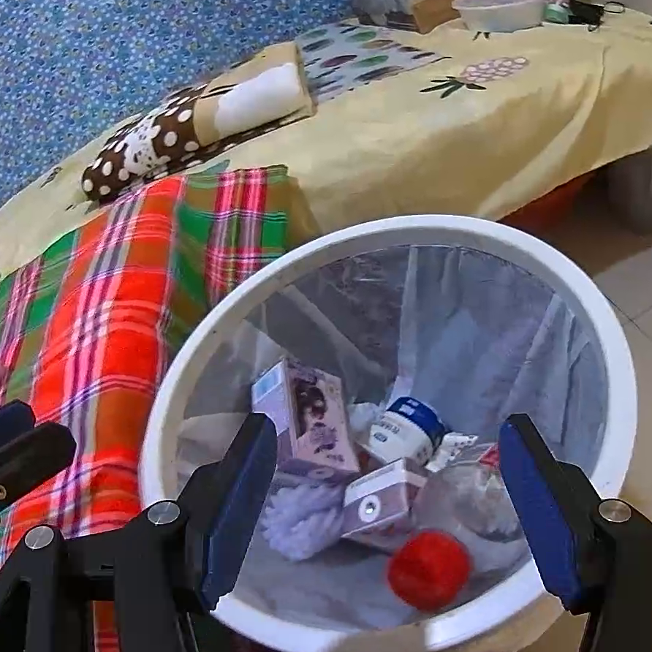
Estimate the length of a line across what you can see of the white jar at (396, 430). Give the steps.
Real span ≈ 4.7 cm
Edge pixels: (377, 417), (432, 454)
Span in the image = √((432 − 377)² + (454 − 417)²) = 66 px
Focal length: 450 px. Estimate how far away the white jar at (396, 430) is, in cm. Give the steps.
Depth = focal length × real span ÷ span in the image = 450 × 4.7 ÷ 66 = 32.0 cm
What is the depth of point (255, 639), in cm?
12.9
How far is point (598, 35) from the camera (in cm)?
65.2
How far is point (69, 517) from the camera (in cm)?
18.3
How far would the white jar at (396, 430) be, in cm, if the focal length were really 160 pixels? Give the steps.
Depth = focal length × real span ÷ span in the image = 160 × 4.7 ÷ 66 = 11.4 cm
